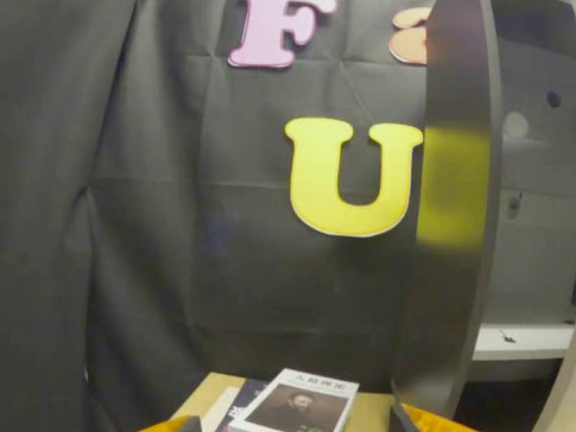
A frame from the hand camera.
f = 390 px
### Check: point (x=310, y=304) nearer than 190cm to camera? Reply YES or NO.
YES.

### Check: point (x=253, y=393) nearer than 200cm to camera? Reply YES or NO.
YES.

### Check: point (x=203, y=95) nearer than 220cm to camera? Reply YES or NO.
YES.

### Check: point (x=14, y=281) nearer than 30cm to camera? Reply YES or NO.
NO.

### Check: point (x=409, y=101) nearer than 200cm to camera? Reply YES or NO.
YES.

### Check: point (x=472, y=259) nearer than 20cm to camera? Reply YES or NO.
NO.

